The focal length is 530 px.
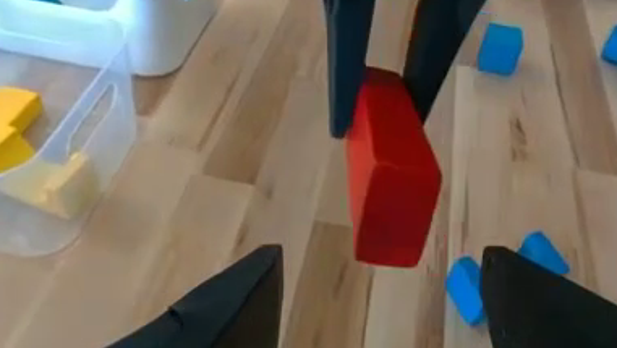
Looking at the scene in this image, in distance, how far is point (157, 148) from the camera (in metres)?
0.376

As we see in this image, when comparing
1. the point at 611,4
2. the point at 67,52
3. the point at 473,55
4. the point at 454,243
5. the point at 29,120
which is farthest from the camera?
the point at 611,4

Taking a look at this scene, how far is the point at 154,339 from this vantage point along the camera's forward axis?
0.219 feet

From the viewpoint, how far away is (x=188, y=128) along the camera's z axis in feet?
1.279

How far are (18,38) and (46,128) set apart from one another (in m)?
0.091

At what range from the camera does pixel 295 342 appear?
0.287 meters

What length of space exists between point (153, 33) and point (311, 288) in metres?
0.221

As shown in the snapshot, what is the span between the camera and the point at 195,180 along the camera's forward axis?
1.175 ft

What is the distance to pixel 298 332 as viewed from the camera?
0.291 m

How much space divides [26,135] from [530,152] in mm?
363

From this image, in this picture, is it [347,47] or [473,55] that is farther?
[473,55]

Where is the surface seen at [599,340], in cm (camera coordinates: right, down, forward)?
(3.8, 2.2, 6.5)

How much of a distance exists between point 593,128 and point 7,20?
461 mm

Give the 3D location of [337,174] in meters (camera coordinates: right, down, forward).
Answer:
(0.021, 0.000, 0.366)

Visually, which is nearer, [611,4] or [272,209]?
[272,209]

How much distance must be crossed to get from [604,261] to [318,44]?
11.24 inches

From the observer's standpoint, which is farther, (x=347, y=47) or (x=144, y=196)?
(x=144, y=196)

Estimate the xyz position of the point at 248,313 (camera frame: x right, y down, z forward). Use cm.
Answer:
(-0.9, 2.1, 7.8)

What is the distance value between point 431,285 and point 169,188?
0.592 feet

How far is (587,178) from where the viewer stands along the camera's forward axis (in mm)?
372

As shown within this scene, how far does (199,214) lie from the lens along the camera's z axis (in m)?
0.340

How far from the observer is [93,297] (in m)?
0.301

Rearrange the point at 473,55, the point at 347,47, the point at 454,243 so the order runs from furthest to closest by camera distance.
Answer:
the point at 473,55 → the point at 454,243 → the point at 347,47
